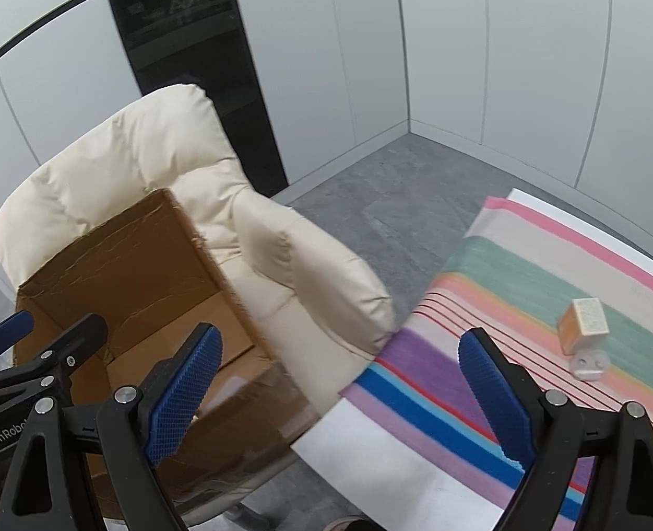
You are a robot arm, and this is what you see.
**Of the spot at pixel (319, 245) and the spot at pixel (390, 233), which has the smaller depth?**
spot at pixel (319, 245)

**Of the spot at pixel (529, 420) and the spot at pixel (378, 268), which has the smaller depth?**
spot at pixel (529, 420)

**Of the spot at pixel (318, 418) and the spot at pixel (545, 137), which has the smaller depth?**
spot at pixel (318, 418)

